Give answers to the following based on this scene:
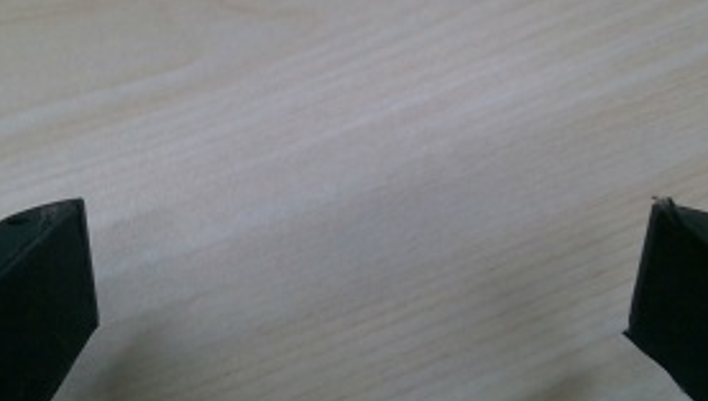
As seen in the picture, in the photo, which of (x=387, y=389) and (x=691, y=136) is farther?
(x=691, y=136)

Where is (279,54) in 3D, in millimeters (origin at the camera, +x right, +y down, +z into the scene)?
(-19, -36, 135)

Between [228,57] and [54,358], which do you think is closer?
[54,358]

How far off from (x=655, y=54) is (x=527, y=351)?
0.285 feet

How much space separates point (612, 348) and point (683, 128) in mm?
59

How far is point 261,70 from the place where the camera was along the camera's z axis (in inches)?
5.23

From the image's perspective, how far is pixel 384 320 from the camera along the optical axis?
10.9 centimetres

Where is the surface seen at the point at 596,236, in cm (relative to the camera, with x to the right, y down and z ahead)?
(5.1, 0.8, 12.2)

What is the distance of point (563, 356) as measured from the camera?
0.360ft

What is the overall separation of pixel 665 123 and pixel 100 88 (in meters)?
0.13

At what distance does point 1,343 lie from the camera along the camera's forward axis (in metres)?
0.06

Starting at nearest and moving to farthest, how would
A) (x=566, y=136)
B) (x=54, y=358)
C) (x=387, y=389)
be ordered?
1. (x=54, y=358)
2. (x=387, y=389)
3. (x=566, y=136)

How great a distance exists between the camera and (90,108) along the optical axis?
0.12 metres

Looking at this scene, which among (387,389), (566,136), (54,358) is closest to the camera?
(54,358)

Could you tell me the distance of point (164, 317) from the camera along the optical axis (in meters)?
0.10

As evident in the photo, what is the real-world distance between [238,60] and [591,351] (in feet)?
0.33

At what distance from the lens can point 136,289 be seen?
4.21 inches

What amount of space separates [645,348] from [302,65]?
92 mm

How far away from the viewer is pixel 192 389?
10.0 centimetres

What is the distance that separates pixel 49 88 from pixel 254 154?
5.2cm

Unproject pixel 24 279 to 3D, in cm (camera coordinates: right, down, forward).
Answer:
(-4.2, 1.0, 6.8)

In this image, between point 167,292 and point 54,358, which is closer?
point 54,358

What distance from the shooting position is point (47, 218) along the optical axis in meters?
0.08
